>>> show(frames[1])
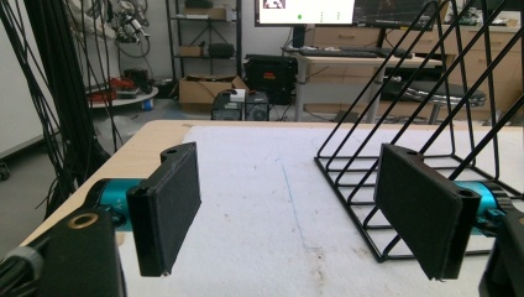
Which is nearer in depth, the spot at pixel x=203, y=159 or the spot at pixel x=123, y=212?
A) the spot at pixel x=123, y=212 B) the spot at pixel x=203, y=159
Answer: A
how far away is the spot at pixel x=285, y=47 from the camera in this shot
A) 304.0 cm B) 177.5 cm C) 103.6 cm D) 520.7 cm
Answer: B
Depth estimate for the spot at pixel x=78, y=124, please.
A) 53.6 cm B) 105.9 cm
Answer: B
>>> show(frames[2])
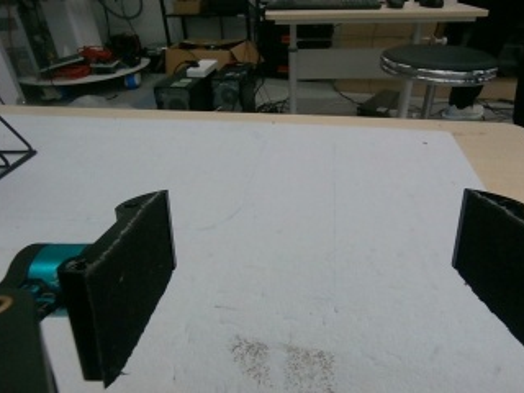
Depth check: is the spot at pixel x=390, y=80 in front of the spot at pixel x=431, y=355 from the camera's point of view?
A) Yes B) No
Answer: B
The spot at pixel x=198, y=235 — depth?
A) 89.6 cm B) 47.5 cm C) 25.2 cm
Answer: C
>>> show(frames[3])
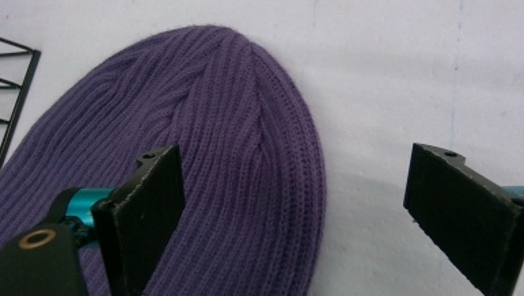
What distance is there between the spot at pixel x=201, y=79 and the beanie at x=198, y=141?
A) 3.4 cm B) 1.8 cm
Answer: A
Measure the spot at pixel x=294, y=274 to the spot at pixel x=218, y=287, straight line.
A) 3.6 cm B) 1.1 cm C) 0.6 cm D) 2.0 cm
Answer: A
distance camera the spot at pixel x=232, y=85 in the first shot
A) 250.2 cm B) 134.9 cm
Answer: A
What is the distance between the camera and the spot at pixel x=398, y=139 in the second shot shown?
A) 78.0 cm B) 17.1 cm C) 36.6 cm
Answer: C
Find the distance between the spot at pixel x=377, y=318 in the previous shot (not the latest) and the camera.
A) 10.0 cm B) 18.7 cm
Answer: B
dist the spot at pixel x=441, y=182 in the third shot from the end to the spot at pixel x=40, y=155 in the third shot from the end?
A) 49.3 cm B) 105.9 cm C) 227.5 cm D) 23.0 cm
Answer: C
